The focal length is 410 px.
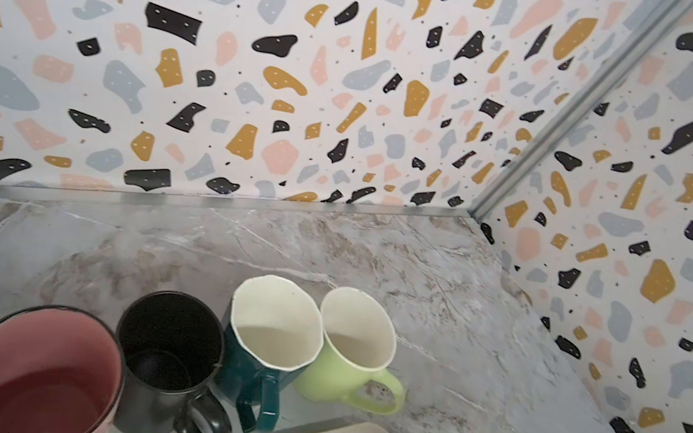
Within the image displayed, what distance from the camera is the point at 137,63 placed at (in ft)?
1.313

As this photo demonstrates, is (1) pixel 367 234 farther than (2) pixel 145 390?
Yes

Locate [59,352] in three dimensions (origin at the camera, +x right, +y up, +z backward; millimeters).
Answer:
(-205, -91, -271)

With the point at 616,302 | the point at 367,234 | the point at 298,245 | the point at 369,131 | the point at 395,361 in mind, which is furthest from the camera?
the point at 616,302

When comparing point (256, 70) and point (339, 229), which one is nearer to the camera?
point (256, 70)

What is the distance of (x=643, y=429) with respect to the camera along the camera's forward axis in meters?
0.690

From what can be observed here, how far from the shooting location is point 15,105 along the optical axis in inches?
14.75

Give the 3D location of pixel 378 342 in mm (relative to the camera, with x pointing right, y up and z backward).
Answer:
(30, -118, -411)

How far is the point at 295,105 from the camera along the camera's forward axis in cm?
52.5

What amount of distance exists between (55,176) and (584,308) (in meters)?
0.843

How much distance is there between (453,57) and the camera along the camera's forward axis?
0.580 meters

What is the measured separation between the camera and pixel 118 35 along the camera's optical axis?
37.5 cm

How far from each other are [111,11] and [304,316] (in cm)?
31.1

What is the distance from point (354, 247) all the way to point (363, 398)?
24.1cm

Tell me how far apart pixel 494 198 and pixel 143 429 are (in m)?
0.765

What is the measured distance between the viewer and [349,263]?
23.45 inches

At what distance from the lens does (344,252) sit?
607 mm
